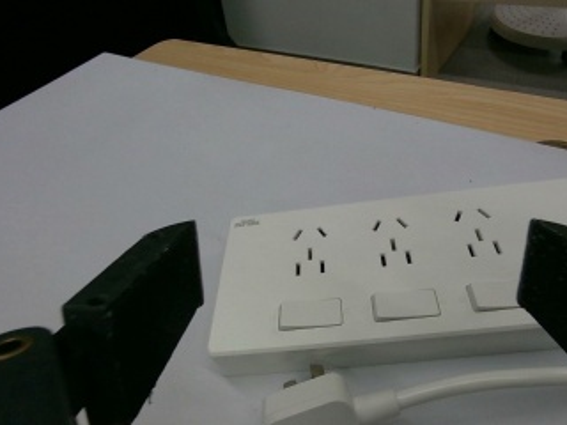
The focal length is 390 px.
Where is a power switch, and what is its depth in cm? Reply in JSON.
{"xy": [408, 305], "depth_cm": 17.5}
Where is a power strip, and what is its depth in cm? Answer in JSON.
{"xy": [374, 282], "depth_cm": 18.6}
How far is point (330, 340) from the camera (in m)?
0.170
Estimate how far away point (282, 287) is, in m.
0.192
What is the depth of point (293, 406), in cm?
14.4
